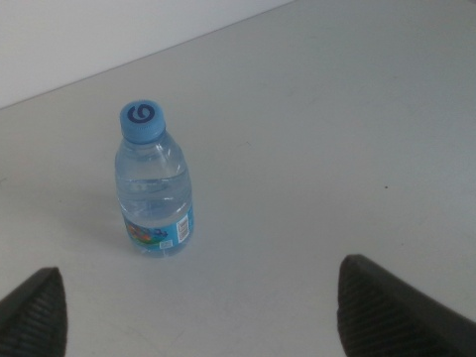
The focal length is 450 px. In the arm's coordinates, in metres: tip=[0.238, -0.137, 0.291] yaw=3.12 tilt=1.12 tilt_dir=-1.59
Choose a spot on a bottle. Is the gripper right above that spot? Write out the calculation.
Bottle: at (155, 183)
Spot straight below the gripper: below the image
Offset right in the image: about -0.037 m
Offset up in the image: about 0.182 m
Image right, in the arm's axes = (cos(yaw), sin(yaw)) = (cos(3.12), sin(3.12)) = (-1.000, 0.022)
Image up, in the arm's axes = (-sin(yaw), cos(yaw)) = (-0.022, -1.000)
Move = offset right * image right + offset up * image up = -0.037 * (-1.000, 0.022) + 0.182 * (-0.022, -1.000) = (0.033, -0.183) m
Goal = tip + move = (0.238, -0.137) + (0.033, -0.183) = (0.271, -0.320) m
Length of the move = sqrt(0.033^2 + (-0.183)^2) = 0.186 m
Lined up (within 0.02 m)? 0.186 >= 0.02, so no
